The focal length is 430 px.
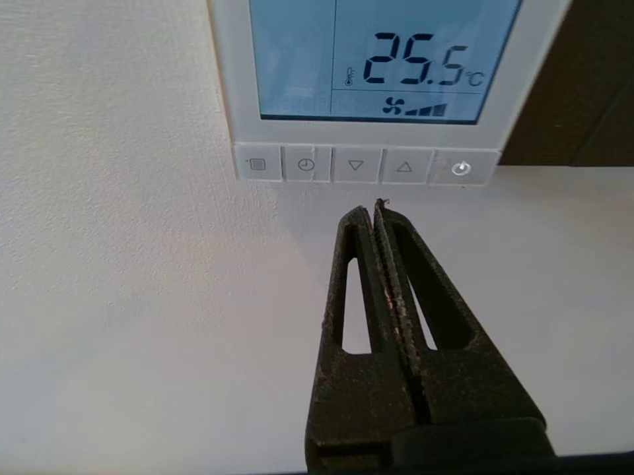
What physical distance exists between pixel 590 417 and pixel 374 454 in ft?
1.43

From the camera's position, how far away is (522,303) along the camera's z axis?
0.24 metres

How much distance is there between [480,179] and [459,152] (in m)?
0.01

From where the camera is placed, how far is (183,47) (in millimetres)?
131

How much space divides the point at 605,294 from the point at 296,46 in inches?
8.88

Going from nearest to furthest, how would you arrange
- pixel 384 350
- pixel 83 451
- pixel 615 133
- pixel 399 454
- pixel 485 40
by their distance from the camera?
pixel 399 454, pixel 384 350, pixel 485 40, pixel 615 133, pixel 83 451

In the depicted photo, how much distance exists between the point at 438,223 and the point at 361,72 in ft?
0.31

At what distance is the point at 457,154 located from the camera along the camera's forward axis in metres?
0.14

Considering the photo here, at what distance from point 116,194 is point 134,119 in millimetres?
45

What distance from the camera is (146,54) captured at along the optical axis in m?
0.13

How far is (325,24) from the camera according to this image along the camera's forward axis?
4.17 inches

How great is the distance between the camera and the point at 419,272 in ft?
0.36

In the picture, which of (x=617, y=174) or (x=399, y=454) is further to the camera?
(x=617, y=174)

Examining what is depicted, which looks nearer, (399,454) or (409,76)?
(399,454)

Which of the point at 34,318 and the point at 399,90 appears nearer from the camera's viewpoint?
the point at 399,90

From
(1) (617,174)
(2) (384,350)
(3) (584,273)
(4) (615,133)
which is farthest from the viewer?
(3) (584,273)

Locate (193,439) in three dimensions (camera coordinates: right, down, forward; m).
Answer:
(-0.133, 0.220, 0.455)

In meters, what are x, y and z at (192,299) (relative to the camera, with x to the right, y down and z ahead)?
(-0.074, 0.037, 0.252)

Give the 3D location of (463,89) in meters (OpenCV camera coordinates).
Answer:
(0.041, -0.041, 0.118)

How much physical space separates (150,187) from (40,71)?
5.6cm

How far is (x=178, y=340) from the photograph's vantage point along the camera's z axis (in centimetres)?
29.3

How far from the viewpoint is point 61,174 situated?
0.18 metres

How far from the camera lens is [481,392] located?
74 millimetres
